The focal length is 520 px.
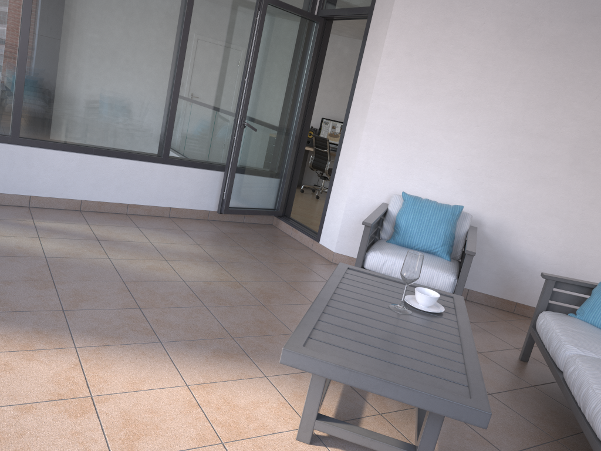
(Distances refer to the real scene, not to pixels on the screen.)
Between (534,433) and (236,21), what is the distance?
13.4ft

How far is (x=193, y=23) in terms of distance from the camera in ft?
15.2

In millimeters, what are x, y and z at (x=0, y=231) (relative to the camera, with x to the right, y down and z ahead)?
(-2098, 43, 3637)

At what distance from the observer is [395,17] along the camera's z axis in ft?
13.9

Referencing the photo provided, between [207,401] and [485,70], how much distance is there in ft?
10.9

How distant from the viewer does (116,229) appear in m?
4.27

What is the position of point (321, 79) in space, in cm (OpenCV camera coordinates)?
(37, -258, 922)

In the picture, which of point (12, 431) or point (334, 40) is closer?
point (12, 431)

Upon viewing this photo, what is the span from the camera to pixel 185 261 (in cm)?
387

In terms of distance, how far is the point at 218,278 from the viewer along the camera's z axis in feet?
12.1

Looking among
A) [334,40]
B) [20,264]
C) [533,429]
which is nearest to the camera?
[533,429]

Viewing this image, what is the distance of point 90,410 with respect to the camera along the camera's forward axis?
199cm

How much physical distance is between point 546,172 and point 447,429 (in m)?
2.57

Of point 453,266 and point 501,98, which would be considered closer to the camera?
point 453,266

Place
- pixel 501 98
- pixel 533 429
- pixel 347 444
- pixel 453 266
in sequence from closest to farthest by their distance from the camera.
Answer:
1. pixel 347 444
2. pixel 533 429
3. pixel 453 266
4. pixel 501 98

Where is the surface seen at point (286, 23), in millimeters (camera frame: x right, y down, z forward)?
(-133, -1877, 4831)

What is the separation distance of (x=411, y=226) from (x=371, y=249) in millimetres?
408

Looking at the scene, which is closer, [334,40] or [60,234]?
[60,234]

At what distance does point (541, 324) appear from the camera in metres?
3.17

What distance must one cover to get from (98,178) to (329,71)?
5.63 metres

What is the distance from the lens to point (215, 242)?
4523mm

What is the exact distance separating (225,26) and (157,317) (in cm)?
303

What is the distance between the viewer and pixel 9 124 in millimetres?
4137
